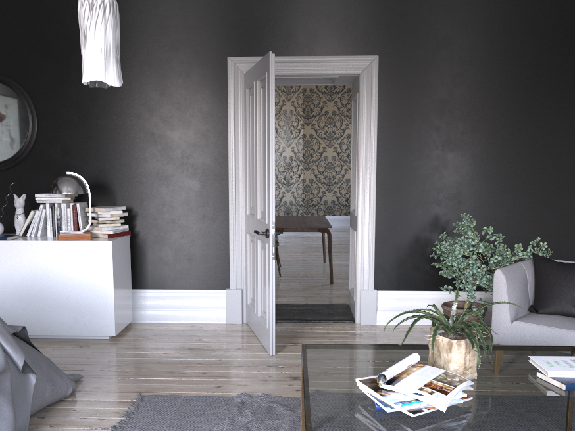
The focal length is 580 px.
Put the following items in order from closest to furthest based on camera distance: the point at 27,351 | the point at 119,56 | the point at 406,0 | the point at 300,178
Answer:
the point at 119,56 < the point at 27,351 < the point at 406,0 < the point at 300,178

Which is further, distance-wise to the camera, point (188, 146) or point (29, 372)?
point (188, 146)

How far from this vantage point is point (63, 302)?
501cm

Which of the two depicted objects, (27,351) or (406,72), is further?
(406,72)

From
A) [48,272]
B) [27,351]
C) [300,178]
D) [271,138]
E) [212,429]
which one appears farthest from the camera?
[300,178]

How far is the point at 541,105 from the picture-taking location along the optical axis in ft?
18.0

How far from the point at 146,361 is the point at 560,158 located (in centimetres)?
413

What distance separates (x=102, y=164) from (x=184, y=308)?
159 centimetres

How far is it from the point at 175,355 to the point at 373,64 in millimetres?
3134

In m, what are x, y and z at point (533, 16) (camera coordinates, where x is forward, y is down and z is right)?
(5.42, -1.80, 2.22)

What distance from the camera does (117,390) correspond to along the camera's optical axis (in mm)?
3888

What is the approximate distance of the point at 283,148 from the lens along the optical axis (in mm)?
14219

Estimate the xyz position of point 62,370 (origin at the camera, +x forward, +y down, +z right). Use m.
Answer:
(4.29, 1.16, -1.69)

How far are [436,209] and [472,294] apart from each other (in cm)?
110

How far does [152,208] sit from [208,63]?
57.6 inches

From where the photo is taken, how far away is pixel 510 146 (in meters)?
5.51

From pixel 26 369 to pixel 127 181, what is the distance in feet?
8.36

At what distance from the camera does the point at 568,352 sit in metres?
2.98

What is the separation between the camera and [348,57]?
214 inches

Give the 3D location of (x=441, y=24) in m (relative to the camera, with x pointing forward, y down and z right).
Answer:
(5.43, -1.74, 1.40)

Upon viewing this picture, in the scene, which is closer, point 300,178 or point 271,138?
point 271,138

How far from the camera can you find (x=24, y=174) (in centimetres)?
558

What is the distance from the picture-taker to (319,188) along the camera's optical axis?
14605 millimetres
